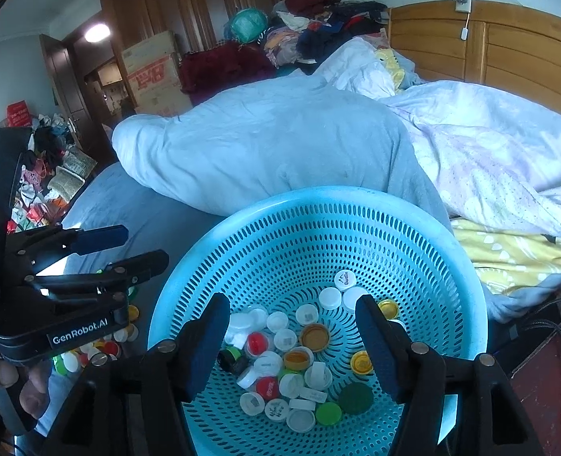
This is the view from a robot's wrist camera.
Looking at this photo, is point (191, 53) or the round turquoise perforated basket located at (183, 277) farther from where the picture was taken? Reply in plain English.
I think point (191, 53).
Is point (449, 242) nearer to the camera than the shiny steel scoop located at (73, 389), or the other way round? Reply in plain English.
This image doesn't seem to have a shiny steel scoop in it.
